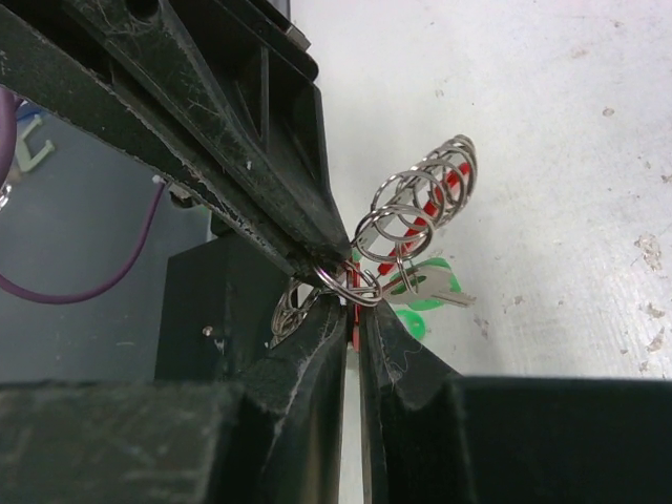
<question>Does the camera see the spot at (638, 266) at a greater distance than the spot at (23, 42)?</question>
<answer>yes</answer>
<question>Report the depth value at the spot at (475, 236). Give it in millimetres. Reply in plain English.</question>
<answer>In camera coordinates, the spot at (475, 236) has a depth of 293 mm.</answer>
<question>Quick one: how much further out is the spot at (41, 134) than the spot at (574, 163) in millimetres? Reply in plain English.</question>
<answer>The front-to-back separation from the spot at (574, 163) back to the spot at (41, 134) is 431 mm.</answer>
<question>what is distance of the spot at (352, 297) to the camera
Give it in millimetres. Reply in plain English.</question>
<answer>Judging by eye, the spot at (352, 297) is 123 mm from the camera.</answer>
